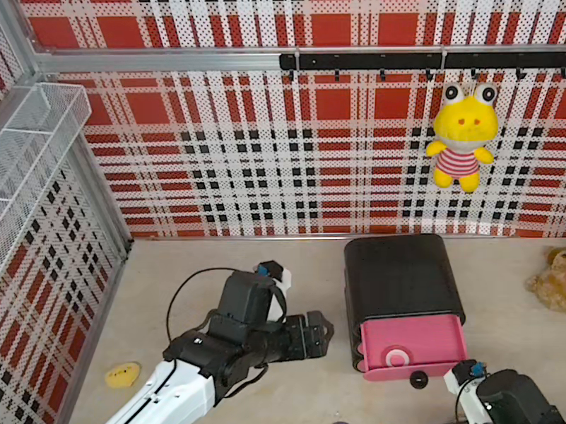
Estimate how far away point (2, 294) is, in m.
0.856
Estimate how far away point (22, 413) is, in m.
0.904
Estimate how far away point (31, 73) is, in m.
0.906
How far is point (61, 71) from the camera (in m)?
0.932
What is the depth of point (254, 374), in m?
0.719
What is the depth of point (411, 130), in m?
1.072
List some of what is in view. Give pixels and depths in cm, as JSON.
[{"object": "black hook rail", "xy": [291, 63], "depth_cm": 90.3}]
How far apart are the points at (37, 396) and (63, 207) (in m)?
0.376
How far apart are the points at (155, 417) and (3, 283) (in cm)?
53.9
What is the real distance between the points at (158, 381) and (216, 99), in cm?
65.7
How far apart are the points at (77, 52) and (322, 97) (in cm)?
43.8
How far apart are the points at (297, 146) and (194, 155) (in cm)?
22.5
